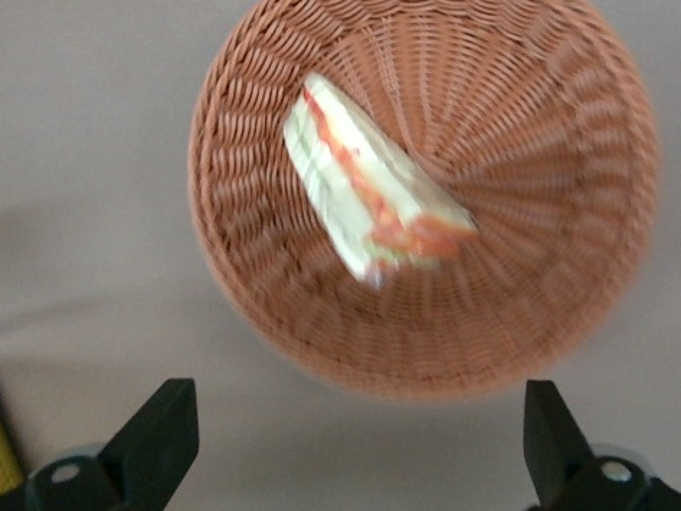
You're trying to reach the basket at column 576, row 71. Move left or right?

Right.

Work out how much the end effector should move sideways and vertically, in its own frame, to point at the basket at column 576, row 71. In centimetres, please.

12.1 cm right, 10.7 cm up.

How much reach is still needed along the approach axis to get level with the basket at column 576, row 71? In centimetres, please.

21.2 cm.

